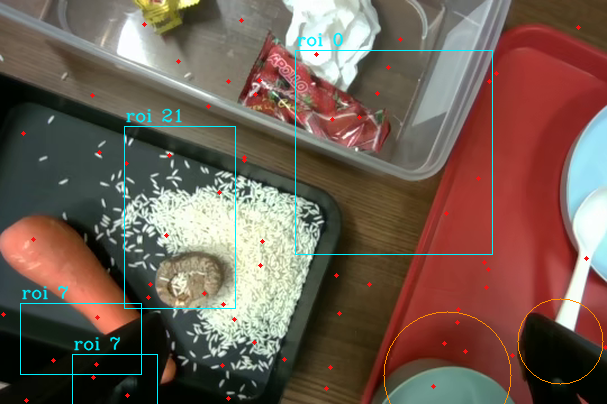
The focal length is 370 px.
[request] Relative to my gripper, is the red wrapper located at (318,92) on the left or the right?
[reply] My answer: left.
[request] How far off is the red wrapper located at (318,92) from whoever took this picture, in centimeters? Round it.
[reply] Around 27 centimetres.
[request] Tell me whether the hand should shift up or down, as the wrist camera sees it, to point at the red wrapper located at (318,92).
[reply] I'd say up.
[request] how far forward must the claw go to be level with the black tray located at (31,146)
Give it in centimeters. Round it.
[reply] I'd say 19 centimetres.
